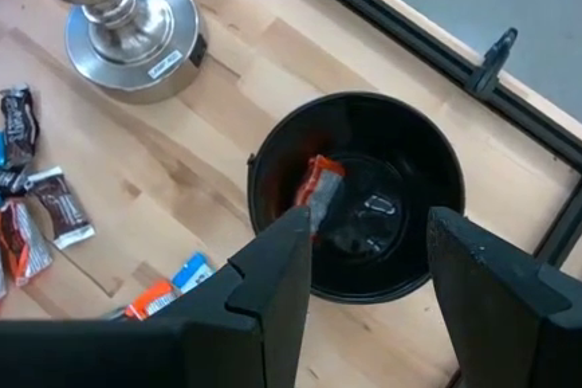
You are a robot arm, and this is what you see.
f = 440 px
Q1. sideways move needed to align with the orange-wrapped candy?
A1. Left: 1.4 inches

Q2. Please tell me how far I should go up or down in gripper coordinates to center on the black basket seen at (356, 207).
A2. Down: 5.2 inches

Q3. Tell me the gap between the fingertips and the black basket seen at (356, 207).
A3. 11.9 inches

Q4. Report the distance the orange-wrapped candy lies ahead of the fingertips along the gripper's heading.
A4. 10.4 inches

